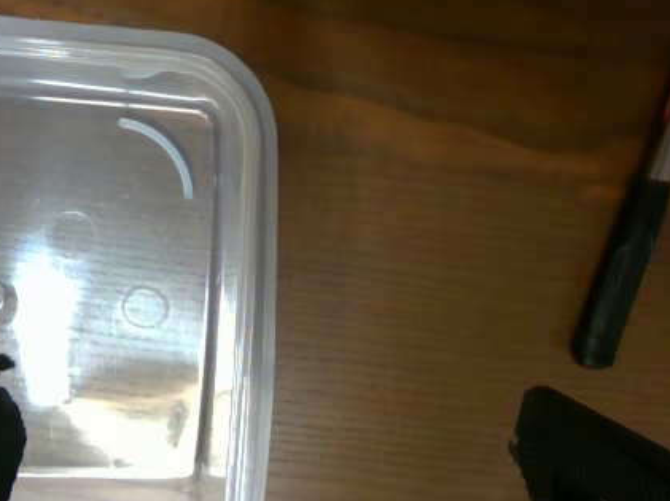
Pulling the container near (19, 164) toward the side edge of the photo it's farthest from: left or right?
right

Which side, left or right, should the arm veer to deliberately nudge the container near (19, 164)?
left

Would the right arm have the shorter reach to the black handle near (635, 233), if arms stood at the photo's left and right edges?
yes

